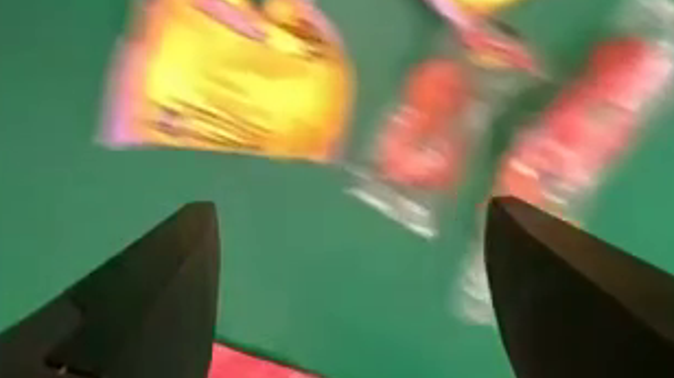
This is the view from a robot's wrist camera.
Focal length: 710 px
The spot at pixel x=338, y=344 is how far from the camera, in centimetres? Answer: 25
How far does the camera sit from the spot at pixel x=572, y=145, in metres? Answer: 0.23
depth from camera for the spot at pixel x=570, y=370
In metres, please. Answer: 0.08
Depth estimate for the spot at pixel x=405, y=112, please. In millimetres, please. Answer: 224
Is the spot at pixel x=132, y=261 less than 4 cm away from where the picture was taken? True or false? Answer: False
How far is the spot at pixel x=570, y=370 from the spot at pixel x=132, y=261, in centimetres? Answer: 5
